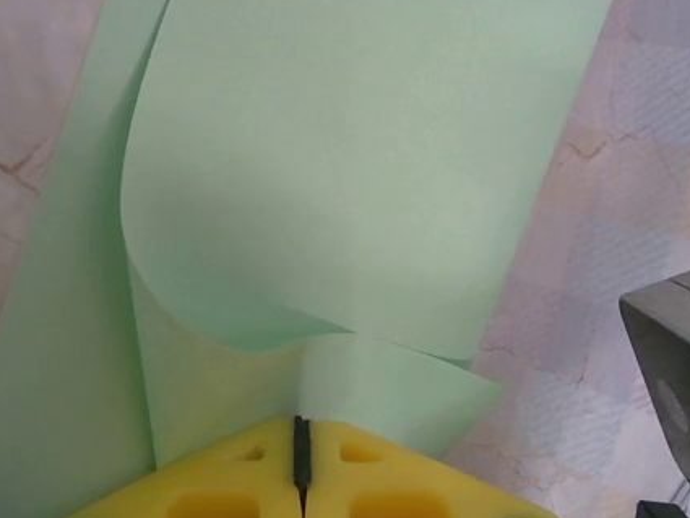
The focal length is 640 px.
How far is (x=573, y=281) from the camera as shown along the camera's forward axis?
0.601 ft

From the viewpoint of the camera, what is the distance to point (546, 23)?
0.120 meters

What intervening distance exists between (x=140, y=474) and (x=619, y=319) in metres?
0.202

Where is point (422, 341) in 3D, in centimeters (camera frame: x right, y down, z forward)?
(1.4, 1.5, 11.8)

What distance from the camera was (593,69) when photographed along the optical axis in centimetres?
15.0

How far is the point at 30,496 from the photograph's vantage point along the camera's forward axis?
6.4 cm

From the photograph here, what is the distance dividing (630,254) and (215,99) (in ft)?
0.629

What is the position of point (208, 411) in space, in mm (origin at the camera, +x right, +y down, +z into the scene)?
(-17, 19, 81)

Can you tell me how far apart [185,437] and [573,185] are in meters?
0.120

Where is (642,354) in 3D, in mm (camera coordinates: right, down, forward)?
(59, 19, 132)

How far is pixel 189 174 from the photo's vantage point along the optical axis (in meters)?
0.068

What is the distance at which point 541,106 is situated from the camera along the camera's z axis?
128 millimetres

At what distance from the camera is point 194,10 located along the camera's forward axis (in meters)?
0.062

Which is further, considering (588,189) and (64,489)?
(588,189)

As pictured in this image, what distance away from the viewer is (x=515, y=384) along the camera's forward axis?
0.169 metres

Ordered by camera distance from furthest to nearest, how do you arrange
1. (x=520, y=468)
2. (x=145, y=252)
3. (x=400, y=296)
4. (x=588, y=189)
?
1. (x=520, y=468)
2. (x=588, y=189)
3. (x=400, y=296)
4. (x=145, y=252)

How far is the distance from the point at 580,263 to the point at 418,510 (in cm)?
12.7

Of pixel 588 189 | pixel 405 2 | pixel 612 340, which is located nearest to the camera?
pixel 405 2

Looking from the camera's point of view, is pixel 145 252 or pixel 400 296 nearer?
pixel 145 252

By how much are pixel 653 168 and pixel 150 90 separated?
198 mm

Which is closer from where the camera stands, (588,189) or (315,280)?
(315,280)

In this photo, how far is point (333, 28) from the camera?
78 mm
